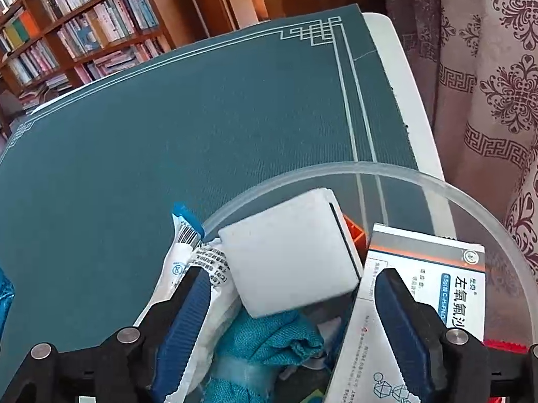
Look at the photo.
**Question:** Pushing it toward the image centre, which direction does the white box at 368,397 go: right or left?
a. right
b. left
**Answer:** b. left

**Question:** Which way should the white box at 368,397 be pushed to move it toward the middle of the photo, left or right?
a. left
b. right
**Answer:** a. left

